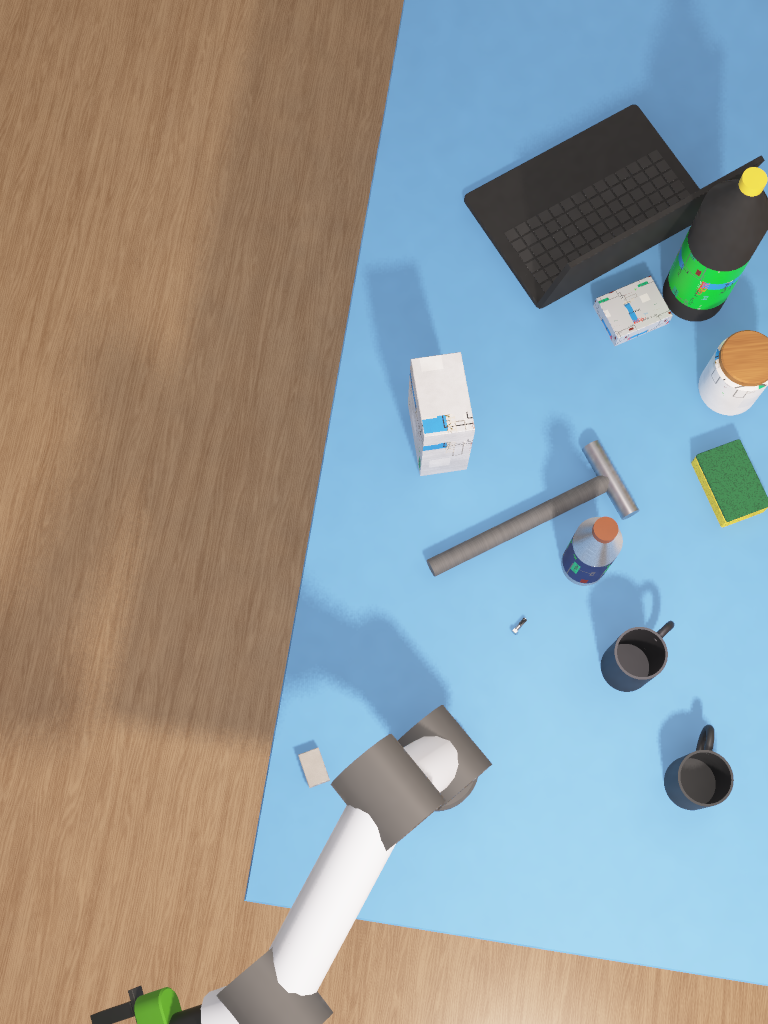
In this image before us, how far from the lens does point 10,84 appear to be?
2.647m

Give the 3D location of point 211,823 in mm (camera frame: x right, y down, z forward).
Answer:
(-297, 536, 2246)

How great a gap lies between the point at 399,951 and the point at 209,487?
885 millimetres

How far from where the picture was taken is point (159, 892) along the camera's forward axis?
2214 mm

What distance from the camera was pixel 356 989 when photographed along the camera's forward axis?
85.54 inches

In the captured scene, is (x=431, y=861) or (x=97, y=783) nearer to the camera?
(x=431, y=861)

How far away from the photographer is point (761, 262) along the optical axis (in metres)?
1.861

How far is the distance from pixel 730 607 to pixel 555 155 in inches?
27.45

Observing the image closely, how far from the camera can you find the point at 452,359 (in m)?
1.644

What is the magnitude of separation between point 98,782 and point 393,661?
2.647 feet

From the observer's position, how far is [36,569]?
2.368 meters

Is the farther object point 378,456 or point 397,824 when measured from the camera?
point 378,456

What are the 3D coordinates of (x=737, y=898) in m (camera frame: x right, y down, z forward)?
(0.439, 0.479, 1.620)

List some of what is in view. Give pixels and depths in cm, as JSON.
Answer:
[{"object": "sponge", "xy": [730, 483], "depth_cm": 173.4}]

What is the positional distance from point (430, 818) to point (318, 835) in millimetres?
142

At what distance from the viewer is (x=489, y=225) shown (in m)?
1.862

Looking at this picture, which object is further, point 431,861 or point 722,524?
point 722,524

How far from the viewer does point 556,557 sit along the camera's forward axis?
1740 mm
